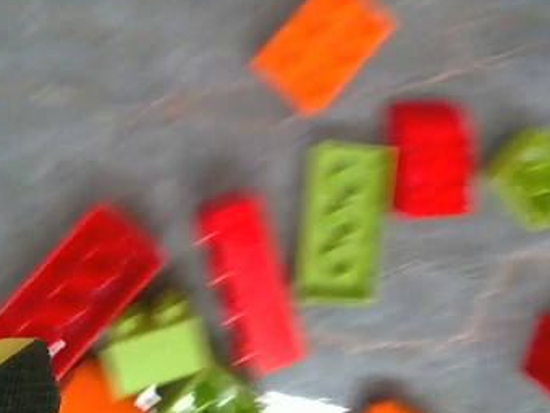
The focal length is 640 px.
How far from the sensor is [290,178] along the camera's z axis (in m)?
0.264

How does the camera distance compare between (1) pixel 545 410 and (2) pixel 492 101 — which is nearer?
(2) pixel 492 101

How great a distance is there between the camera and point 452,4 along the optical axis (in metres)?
0.266

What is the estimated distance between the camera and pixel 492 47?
0.272 metres

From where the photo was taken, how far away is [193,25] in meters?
0.247

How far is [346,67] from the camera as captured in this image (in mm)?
242

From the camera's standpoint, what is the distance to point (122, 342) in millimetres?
229

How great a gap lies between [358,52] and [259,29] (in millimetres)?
41

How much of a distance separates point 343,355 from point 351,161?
0.279 feet

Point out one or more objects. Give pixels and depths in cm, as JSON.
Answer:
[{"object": "long red brick", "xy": [71, 289], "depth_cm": 23.3}]

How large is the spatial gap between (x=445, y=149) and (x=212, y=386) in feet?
0.423

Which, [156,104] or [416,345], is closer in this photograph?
[156,104]

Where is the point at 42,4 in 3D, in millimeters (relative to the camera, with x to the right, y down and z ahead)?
(-85, -75, 236)

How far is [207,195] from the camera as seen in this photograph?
0.259 meters

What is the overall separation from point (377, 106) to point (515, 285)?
10.8 cm

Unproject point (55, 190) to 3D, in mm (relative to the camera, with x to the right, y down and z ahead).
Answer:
(-82, -7, 248)

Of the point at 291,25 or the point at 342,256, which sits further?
the point at 342,256

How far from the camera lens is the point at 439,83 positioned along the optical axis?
27.0 centimetres
